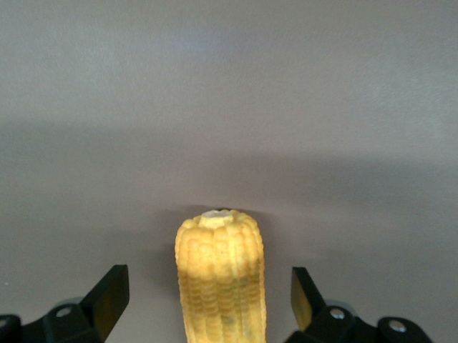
From the jaws, how far left or right is the corn @ (220, 264)? (in m)
Answer: 0.005 m right
how far is the corn @ (220, 264) off the gripper line vertically in the hand cam
(in m)
Answer: 0.014 m up
how far away is the corn @ (220, 264) from the camera in this shot
(in m)
Answer: 0.144 m
